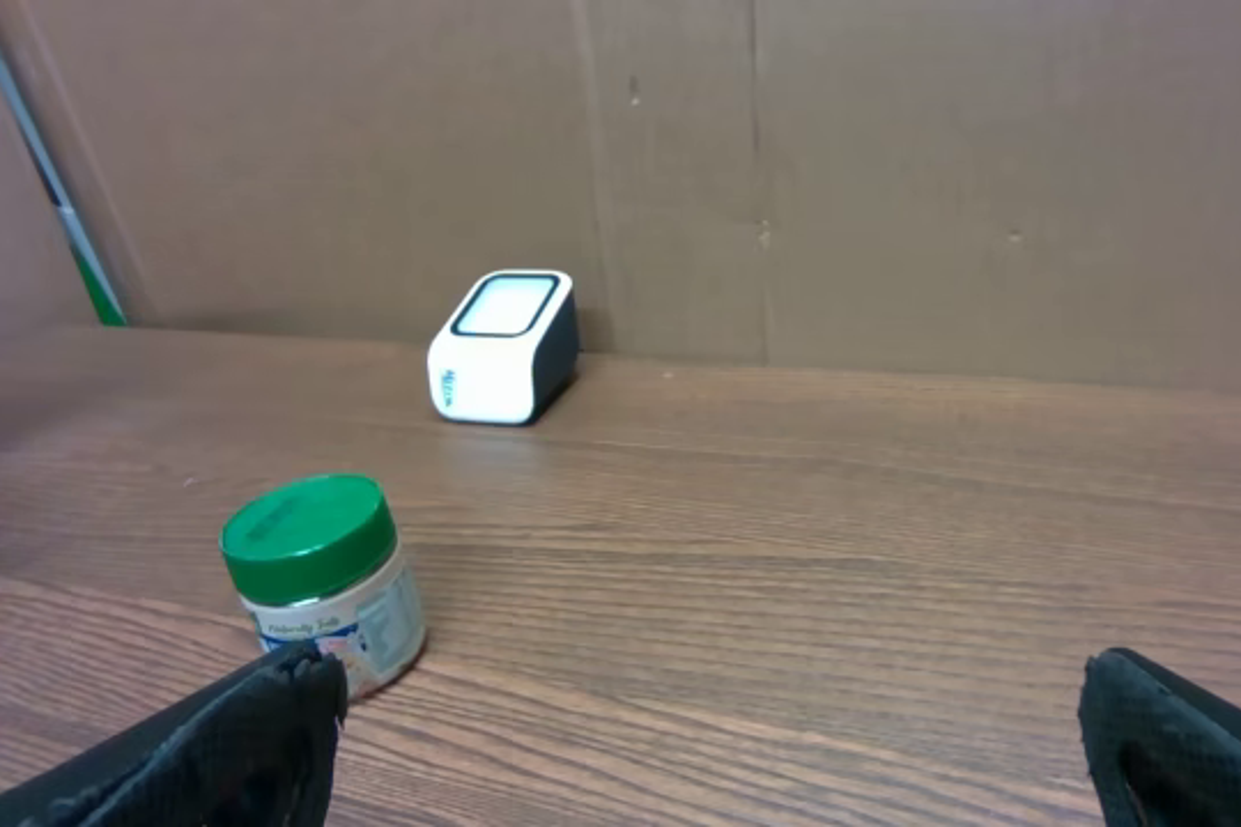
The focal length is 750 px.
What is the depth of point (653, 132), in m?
0.599
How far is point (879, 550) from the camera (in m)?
0.410
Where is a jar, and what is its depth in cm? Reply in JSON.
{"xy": [311, 550], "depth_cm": 29.8}
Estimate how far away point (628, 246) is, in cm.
65.0
